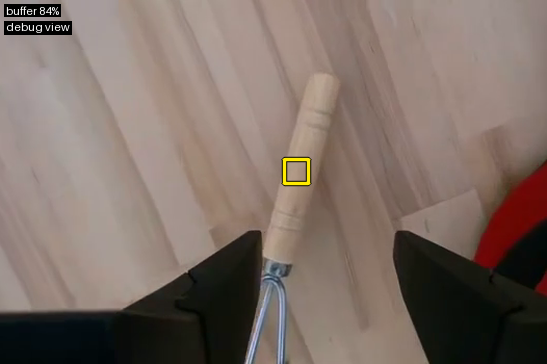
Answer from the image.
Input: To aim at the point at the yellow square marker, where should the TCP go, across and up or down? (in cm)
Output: left: 1.2 cm and up: 0.9 cm
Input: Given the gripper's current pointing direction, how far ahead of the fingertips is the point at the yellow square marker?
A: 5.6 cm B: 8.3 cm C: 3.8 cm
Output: A
